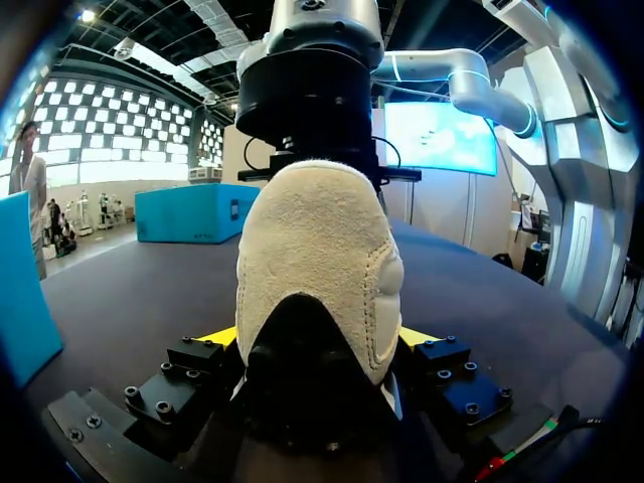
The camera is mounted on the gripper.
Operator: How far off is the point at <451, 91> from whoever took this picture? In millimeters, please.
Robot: 351
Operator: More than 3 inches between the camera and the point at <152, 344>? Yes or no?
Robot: yes
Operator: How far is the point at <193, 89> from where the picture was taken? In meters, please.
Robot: 4.154
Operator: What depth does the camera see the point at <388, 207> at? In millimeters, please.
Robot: 2223
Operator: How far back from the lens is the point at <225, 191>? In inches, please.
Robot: 18.6
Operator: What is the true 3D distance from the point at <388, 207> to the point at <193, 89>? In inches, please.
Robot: 255.1
